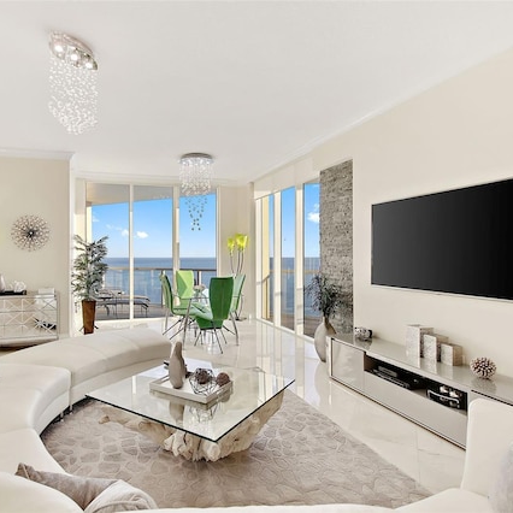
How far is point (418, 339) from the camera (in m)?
3.26
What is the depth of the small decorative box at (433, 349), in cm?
313.5
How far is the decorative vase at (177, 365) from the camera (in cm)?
265.2
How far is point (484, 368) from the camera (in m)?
2.68
